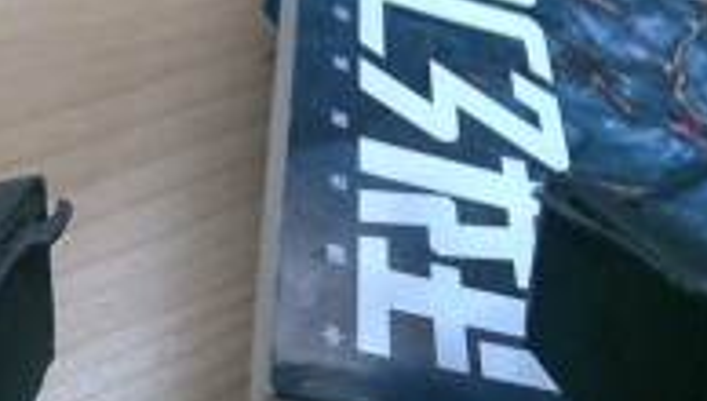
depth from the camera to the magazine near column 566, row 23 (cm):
17.9
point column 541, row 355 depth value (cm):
10.1
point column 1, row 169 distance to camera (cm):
16.5
